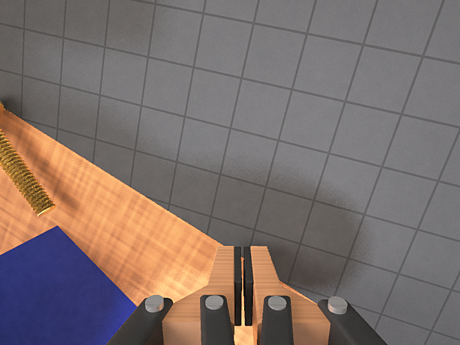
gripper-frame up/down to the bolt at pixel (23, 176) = Up by 2.7 cm.
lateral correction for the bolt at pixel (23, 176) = Left by 8.5 cm.
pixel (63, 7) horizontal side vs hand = Left.
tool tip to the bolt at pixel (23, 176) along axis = 1.8 cm.
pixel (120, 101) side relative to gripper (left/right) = Left.
